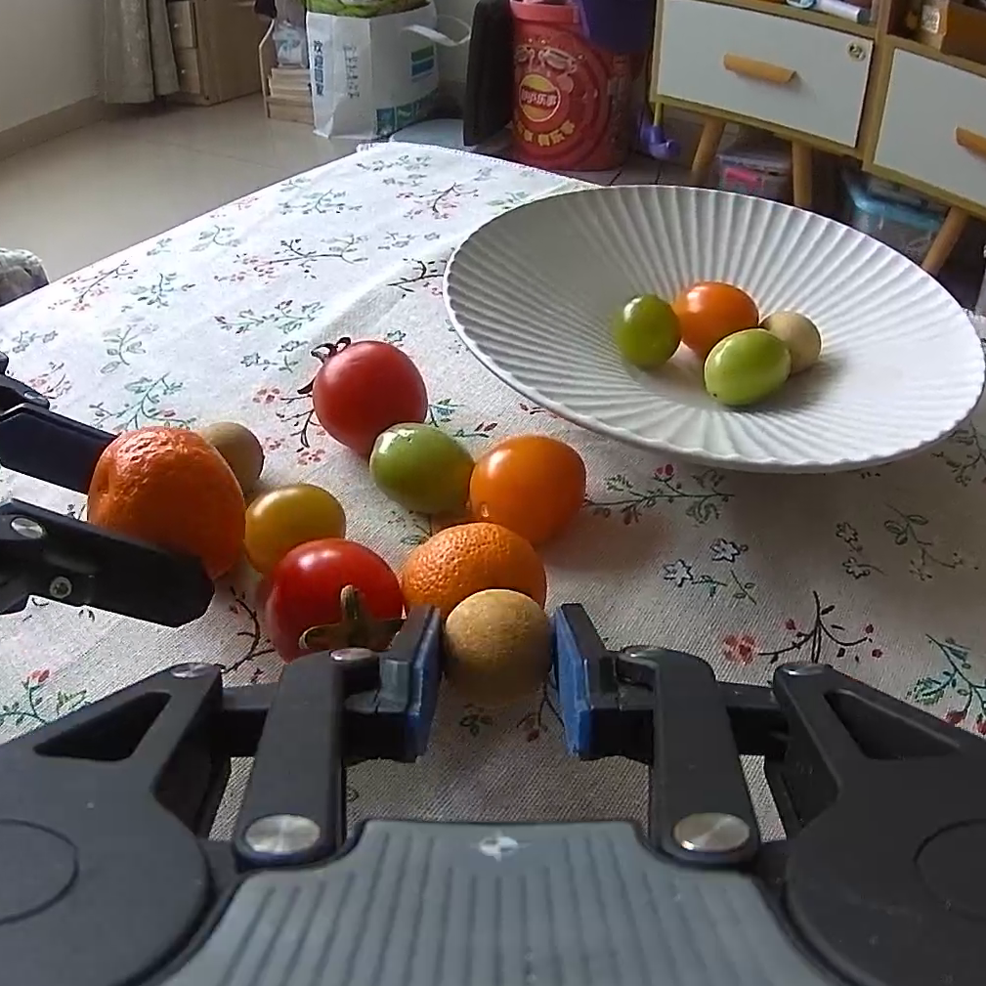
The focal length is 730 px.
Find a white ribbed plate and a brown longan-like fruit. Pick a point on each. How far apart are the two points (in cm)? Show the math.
White ribbed plate: at (874, 415), depth: about 22.2 cm
Brown longan-like fruit: at (497, 635), depth: about 13.0 cm
Difference across the image: about 13.5 cm
Depth difference = 22.2 - 13.0 = 9.2 cm
Distance = sqrt(difference across the image^2 + depth difference^2) = sqrt(13.5^2 + 9.2^2) = 16.3 cm
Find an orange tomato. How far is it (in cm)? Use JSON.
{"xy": [714, 315], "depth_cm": 27.0}
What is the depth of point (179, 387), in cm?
28.3
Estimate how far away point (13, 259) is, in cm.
37.4
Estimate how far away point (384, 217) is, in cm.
41.2
